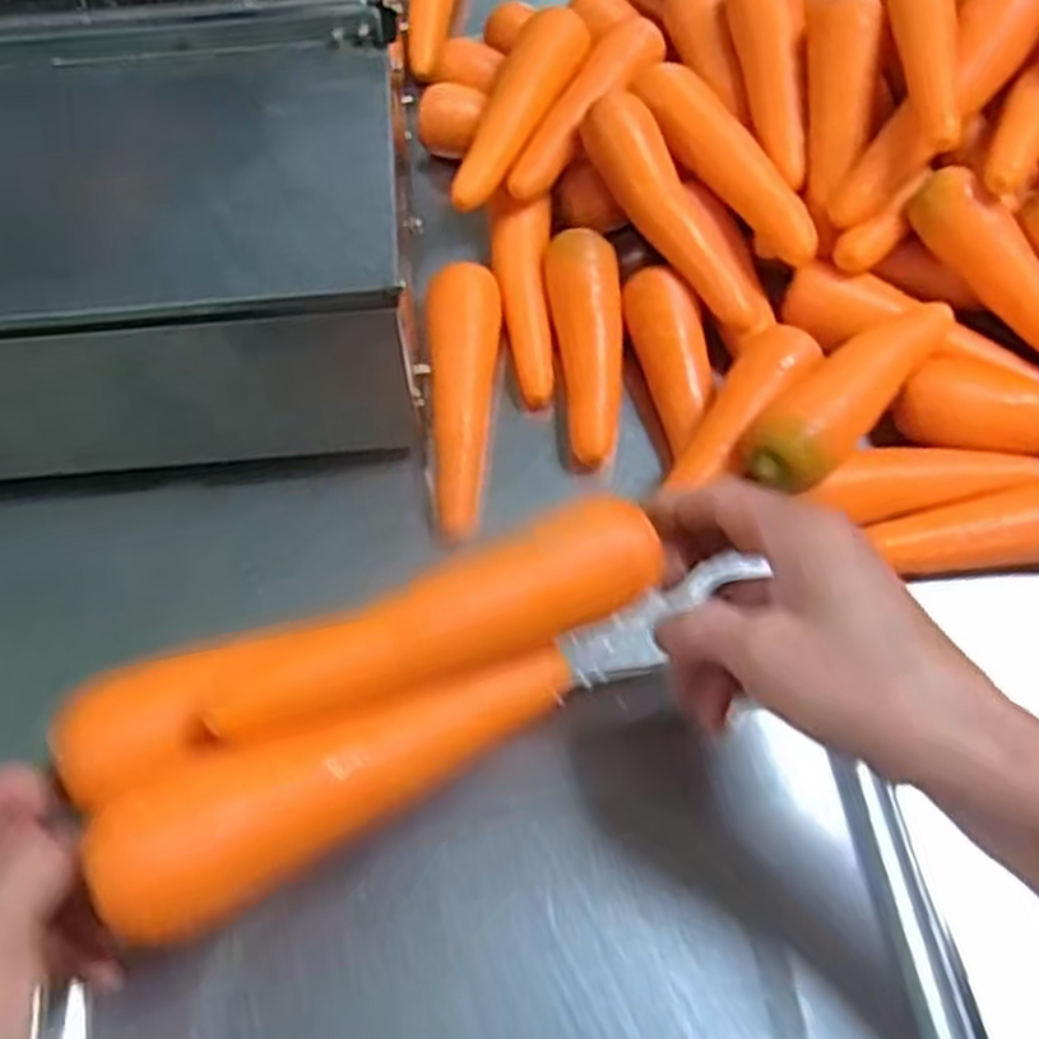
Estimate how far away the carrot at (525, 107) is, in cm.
68.6
